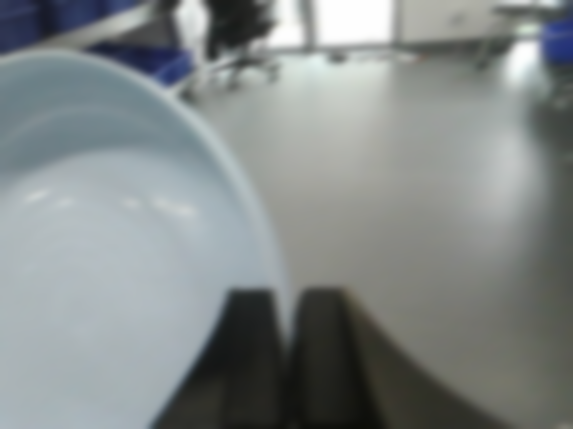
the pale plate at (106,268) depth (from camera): 165 millimeters
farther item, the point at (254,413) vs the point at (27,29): the point at (27,29)
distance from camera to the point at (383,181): 2110 millimeters
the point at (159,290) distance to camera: 160 millimeters
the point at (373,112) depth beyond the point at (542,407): 1737 millimeters
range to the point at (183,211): 159 millimeters
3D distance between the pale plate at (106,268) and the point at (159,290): 22 millimeters
